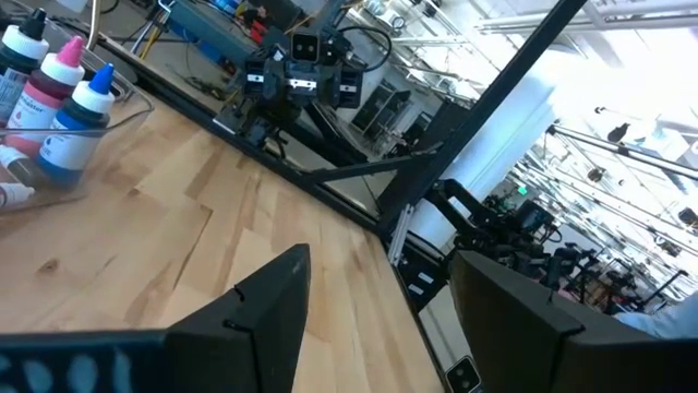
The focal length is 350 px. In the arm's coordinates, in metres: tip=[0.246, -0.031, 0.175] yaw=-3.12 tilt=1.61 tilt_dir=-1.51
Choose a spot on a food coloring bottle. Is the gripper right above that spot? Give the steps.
Food coloring bottle: pixel (67, 151)
Going straight down, the gripper lands: below the picture
Offset right in the picture ~ -0.213 m
Offset up in the picture ~ 0.209 m
Picture right, in the arm's axes = (cos(yaw), sin(yaw)) = (cos(-3.12), sin(-3.12)) = (-1.000, -0.022)
Picture up, in the arm's axes = (-sin(yaw), cos(yaw)) = (0.022, -1.000)
Move = offset right * picture right + offset up * picture up = -0.213 * (-1.000, -0.022) + 0.209 * (0.022, -1.000) = (0.218, -0.204) m
Goal = tip + move = (0.246, -0.031) + (0.218, -0.204) = (0.464, -0.235) m
Distance to move = sqrt(0.218**2 + (-0.204)**2) = 0.299 m
Lined up (within 0.02 m)? 0.299 >= 0.02, so no
